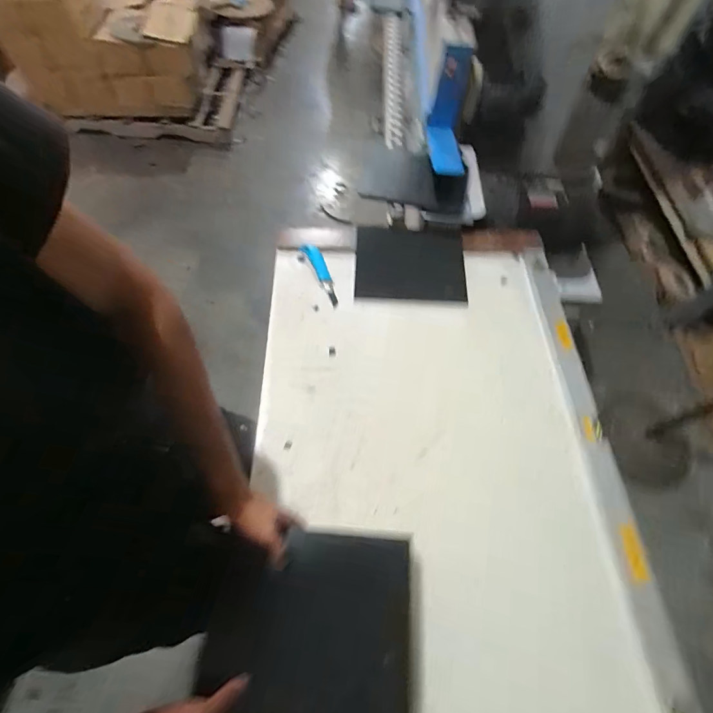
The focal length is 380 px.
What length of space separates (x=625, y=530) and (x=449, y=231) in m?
0.759

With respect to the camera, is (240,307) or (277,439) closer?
(277,439)

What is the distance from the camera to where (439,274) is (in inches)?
45.91

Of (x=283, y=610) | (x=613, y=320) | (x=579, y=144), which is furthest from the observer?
(x=613, y=320)

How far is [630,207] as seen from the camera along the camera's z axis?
87.06 inches

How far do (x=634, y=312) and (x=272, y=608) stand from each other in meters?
2.215

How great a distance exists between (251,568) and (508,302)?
30.23 inches

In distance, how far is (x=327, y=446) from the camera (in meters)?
0.750

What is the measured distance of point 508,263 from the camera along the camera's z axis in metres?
0.977

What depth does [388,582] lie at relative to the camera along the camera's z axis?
56.4cm

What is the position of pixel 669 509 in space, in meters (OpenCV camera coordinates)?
(1.248, 0.610, 1.513)

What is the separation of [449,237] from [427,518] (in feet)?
2.349

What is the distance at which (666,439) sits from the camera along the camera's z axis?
159.5 centimetres

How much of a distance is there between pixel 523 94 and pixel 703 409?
1392 millimetres

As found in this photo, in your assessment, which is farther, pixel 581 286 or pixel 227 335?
pixel 227 335

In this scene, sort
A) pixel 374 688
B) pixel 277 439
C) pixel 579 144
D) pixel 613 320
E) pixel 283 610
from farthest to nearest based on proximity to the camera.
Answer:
pixel 613 320
pixel 579 144
pixel 277 439
pixel 283 610
pixel 374 688

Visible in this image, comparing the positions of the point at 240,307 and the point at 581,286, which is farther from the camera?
the point at 240,307

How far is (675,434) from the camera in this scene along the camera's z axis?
1.582m

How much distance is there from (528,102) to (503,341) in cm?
80.4

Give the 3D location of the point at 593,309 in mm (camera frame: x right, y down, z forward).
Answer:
(1325, -261, 2123)

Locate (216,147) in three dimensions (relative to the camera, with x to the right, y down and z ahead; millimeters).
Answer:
(-914, -1359, 2473)

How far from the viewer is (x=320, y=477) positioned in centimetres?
72.9

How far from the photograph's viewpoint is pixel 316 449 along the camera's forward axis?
74.7 cm
